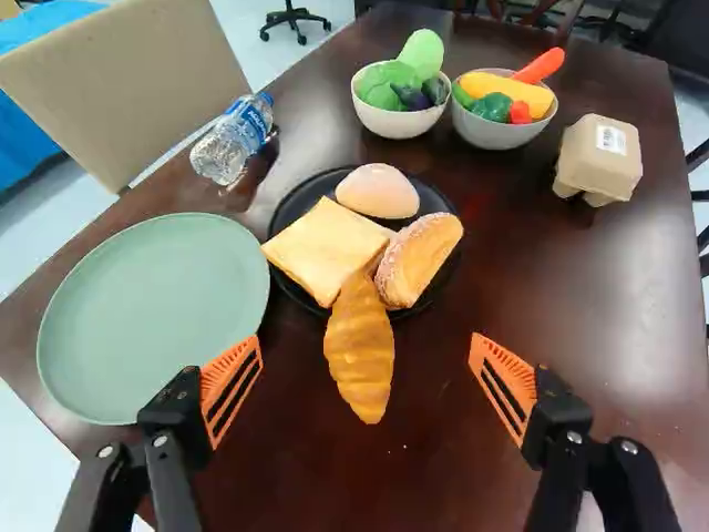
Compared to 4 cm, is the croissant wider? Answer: Yes.
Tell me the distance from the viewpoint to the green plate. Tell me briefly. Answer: Approximately 31.1 cm.
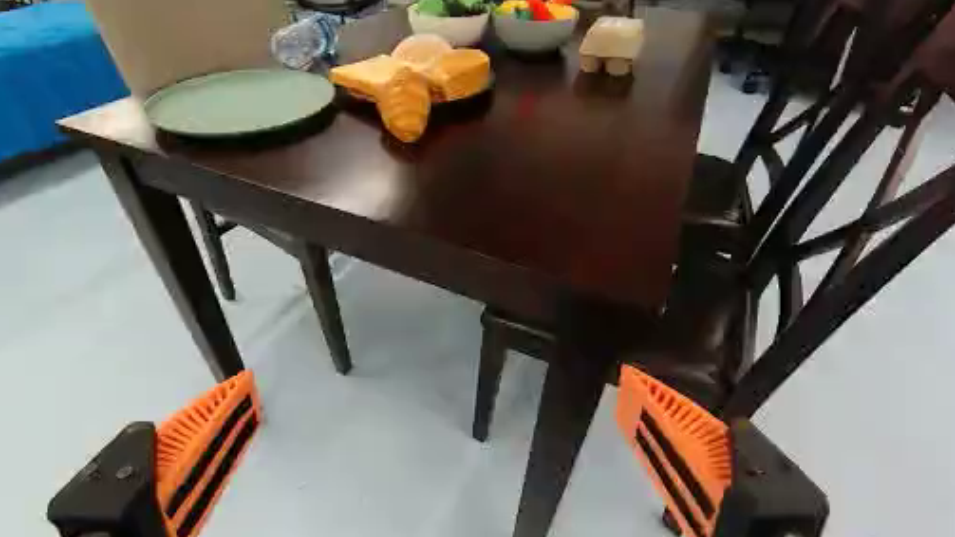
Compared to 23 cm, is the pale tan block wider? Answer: No.
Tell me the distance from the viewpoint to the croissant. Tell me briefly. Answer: Approximately 53.9 cm.
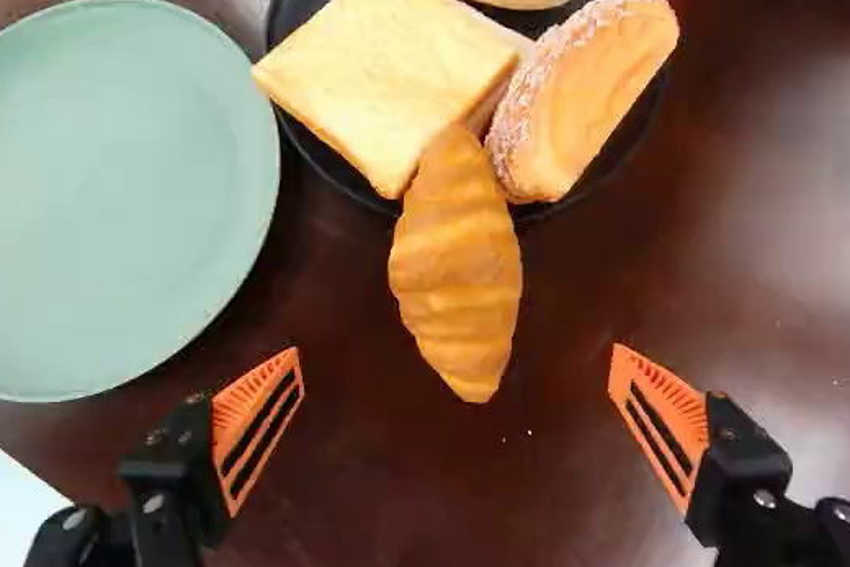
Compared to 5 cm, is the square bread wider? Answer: Yes.
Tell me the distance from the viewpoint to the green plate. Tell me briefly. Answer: Approximately 24.4 cm.
